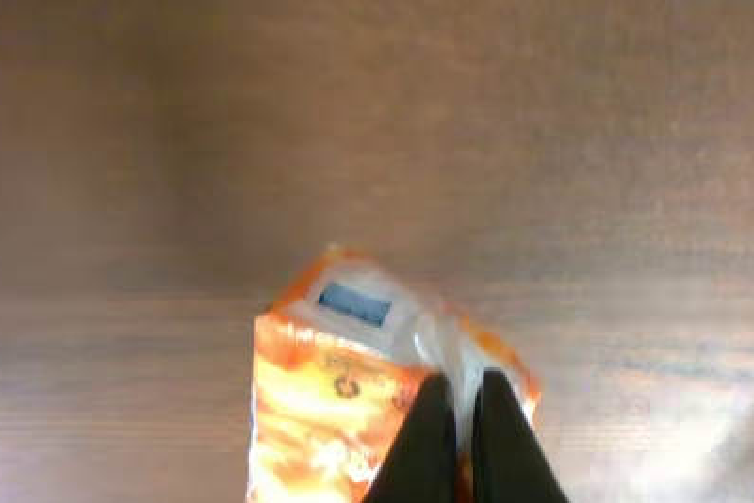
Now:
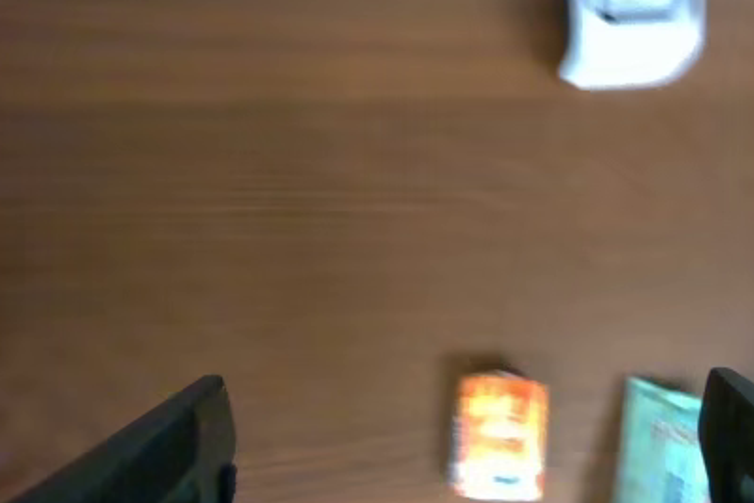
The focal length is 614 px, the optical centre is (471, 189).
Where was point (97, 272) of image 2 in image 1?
out of view
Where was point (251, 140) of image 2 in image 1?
out of view
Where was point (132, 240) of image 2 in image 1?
out of view
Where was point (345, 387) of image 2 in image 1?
[105, 183]
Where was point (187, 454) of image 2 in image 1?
on the gripper
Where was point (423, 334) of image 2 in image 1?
[300, 89]
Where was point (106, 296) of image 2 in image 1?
out of view
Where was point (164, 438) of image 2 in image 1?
on the gripper
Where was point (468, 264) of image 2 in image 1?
out of view
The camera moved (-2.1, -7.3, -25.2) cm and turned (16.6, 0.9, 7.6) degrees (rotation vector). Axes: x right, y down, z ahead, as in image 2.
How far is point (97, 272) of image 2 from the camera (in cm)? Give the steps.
Match in image 1: out of view, so can't triangulate
Depth by eye ≈ 40.6 cm
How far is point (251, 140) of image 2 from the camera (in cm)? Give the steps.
Match in image 1: out of view, so can't triangulate
Depth by eye ≈ 44.1 cm
